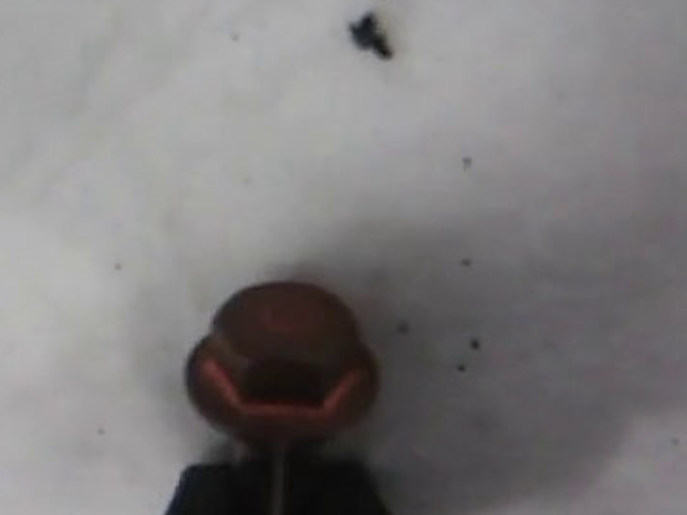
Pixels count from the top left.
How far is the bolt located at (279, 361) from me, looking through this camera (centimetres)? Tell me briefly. Relative to the camera, the bolt located at (279, 361) sits at a depth of 9.1 cm.
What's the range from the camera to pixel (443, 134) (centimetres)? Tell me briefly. Seen from the camera, pixel (443, 134) lies at a depth of 9.2 cm.
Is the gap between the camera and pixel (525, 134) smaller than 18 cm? Yep.
